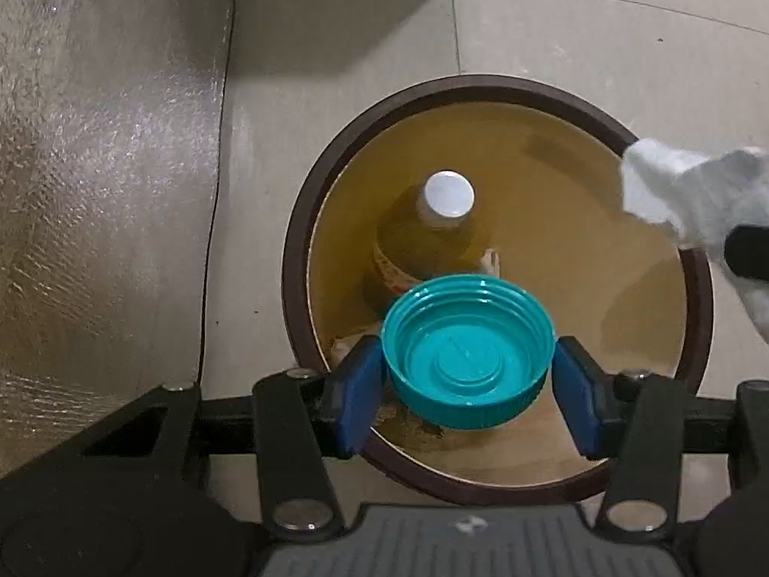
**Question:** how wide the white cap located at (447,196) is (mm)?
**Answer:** It measures about 33 millimeters.

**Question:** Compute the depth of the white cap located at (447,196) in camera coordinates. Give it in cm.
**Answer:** Its depth is about 34.5 centimeters.

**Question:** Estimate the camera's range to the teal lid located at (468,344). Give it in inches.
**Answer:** Approximately 6.3 inches.

